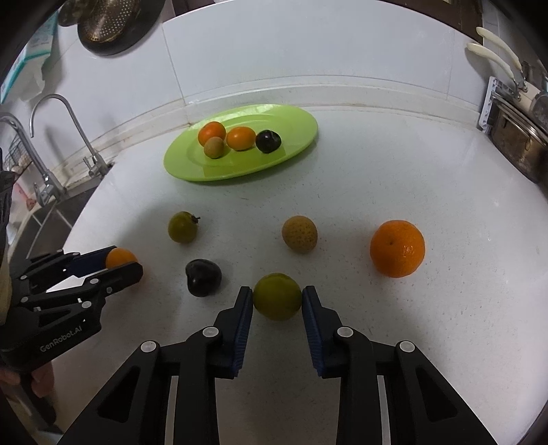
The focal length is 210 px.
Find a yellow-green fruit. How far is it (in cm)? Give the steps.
Location: (276, 294)
Endpoints: (257, 281), (296, 311)
Size in the image = √((296 - 257)² + (311 - 281)²) = 49 px
True size ≈ 2.8 cm
Distance from the camera = focal length × true size / size in the image = 210 × 2.8 / 49 = 12.0 cm
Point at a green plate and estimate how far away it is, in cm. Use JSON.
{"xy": [185, 161], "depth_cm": 25.1}
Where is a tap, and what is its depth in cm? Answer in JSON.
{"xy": [103, 167], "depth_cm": 34.0}
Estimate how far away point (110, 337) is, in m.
0.13
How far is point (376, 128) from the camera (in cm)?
27.9
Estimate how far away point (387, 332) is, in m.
0.12
